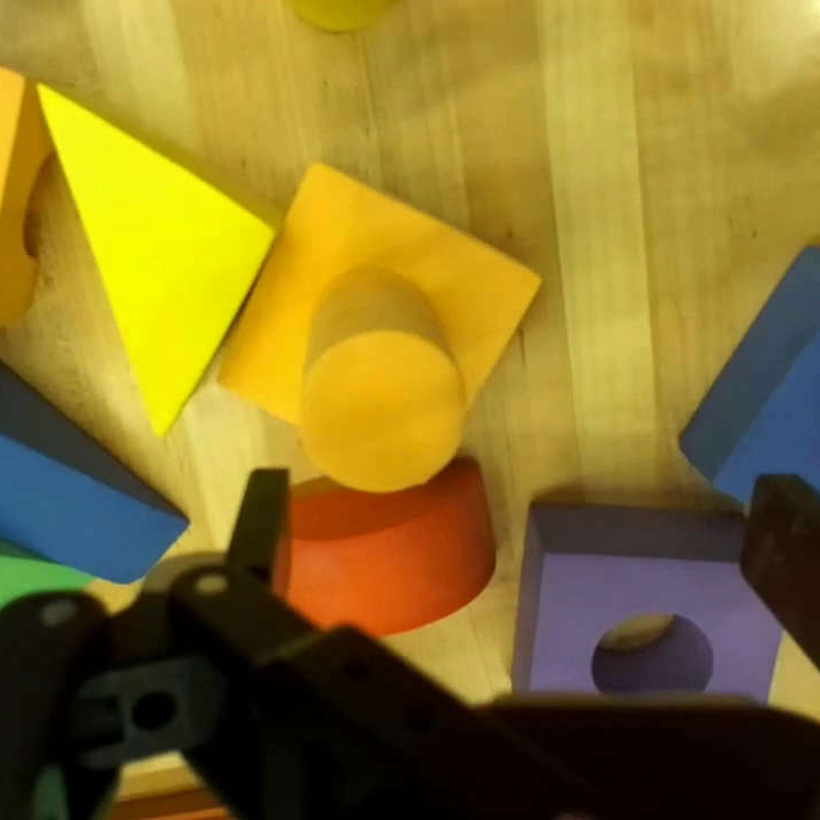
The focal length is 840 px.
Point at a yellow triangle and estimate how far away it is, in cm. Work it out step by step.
Pixel: (177, 240)
Opposite edges: (97, 261), (248, 209)
Size in pixels = sqrt((248 - 97)**2 + (261 - 209)**2) = 160 px
True size ~ 4.6 cm
Depth = focal length * true size / size in pixels = 840 * 4.6 / 160 = 24.1 cm
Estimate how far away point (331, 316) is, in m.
0.212
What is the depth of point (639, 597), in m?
0.260
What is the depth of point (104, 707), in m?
0.109
